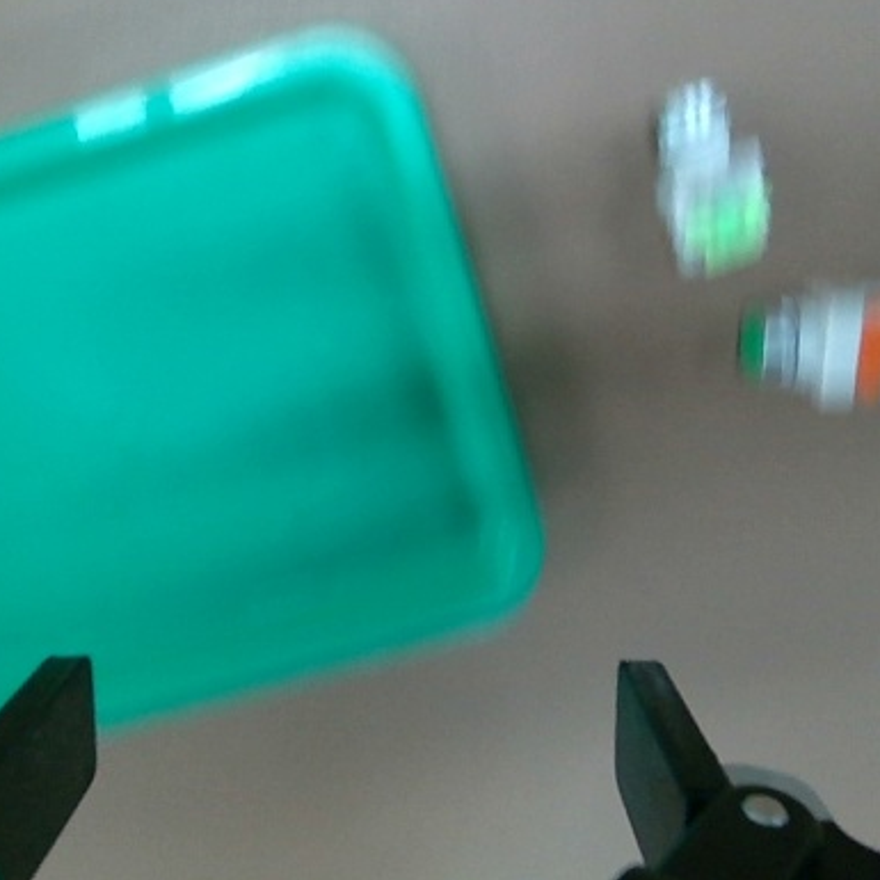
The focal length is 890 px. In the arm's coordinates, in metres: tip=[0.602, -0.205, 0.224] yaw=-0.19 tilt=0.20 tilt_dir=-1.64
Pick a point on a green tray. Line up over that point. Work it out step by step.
Green tray: at (108, 405)
Going straight down, the gripper lands at: (376, 331)
Error right in the picture ≈ -0.121 m
Error up in the picture ≈ -0.030 m
Picture right, in the arm's axes = (cos(yaw), sin(yaw)) = (cos(-0.19), sin(-0.19)) = (0.982, -0.189)
Picture up, in the arm's axes = (-sin(yaw), cos(yaw)) = (0.189, 0.982)
Move = error right × picture right + error up × picture up = -0.121 × (0.982, -0.189) + (-0.030) × (0.189, 0.982) = (-0.124, -0.007) m
Target = tip + move = (0.602, -0.205) + (-0.124, -0.007) = (0.478, -0.212) m
Distance to move = √((-0.124)² + (-0.007)²) = 0.124 m
Lined up before moving (within 0.02 m)? 0.124 ≥ 0.02, so no
